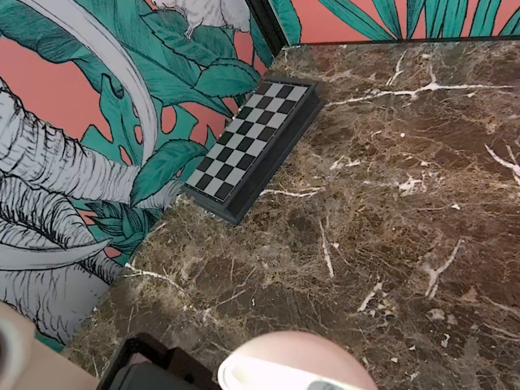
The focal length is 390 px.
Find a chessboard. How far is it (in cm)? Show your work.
Position in the image: (269, 123)
Opposite edges: (206, 208), (302, 81)
Size in pixels = √((302 − 206)² + (208 − 81)²) = 159 px
Real size ≈ 25.0 cm
Depth = focal length × real size / size in pixels = 390 × 25.0 / 159 = 61.3 cm
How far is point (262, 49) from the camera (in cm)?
82.8
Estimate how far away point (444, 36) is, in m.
0.614
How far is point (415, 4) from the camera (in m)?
0.598
